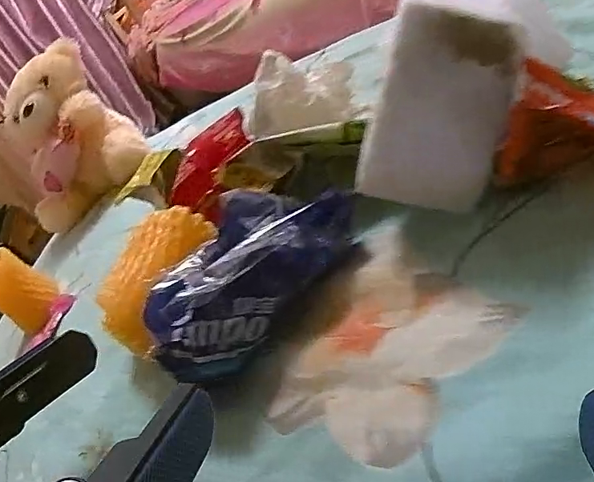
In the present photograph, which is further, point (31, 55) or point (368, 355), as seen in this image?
point (31, 55)

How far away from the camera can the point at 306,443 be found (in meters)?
0.169

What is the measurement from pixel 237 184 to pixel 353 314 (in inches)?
3.76

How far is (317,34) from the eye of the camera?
0.926 metres

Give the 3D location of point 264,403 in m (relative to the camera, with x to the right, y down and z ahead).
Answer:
(-0.015, 0.065, 0.195)

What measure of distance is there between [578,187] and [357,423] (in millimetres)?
120

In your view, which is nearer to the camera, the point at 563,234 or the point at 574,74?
the point at 563,234

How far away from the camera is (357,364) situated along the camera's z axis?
0.179 m

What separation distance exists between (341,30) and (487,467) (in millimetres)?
860

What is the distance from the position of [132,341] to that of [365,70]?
0.253 meters

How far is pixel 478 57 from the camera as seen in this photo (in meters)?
0.162

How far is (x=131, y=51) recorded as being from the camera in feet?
7.442

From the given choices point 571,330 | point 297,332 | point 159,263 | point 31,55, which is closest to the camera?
point 571,330

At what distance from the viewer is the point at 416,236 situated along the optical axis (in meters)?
0.206

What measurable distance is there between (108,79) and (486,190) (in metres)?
2.558

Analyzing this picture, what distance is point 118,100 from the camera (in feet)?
7.938

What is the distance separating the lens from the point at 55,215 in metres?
0.597

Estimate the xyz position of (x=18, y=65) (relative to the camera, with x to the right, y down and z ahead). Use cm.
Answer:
(-144.0, -86.9, 212.9)

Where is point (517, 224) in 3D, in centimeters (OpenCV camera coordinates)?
(8.2, -0.7, 17.5)

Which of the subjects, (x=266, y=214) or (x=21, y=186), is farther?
(x=21, y=186)

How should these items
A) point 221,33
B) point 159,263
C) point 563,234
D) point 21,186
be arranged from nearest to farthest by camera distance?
1. point 563,234
2. point 159,263
3. point 221,33
4. point 21,186

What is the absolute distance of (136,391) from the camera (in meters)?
0.263

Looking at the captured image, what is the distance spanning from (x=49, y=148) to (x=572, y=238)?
571mm
